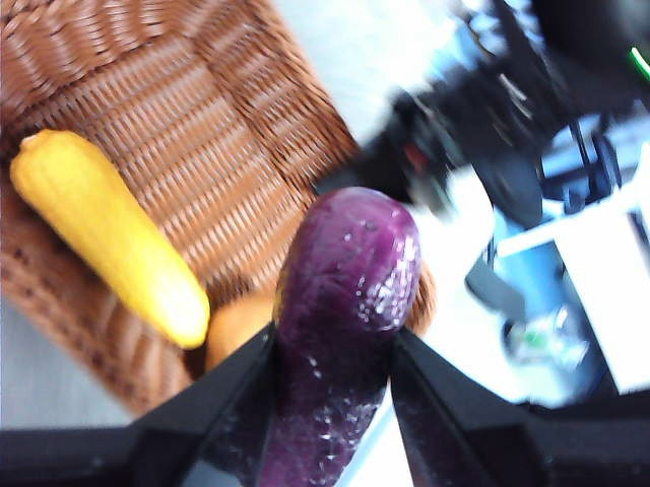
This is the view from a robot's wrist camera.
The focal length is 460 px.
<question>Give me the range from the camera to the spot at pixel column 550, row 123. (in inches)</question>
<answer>9.3 in</answer>
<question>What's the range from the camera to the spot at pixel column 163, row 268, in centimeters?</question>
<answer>28.5 cm</answer>
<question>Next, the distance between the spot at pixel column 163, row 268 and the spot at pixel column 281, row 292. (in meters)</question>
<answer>0.207 m</answer>
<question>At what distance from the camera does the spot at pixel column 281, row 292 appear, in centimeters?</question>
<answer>10.1 cm</answer>
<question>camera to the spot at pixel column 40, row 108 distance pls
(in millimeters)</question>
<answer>283 mm</answer>
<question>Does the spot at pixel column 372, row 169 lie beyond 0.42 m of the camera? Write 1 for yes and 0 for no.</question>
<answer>0</answer>
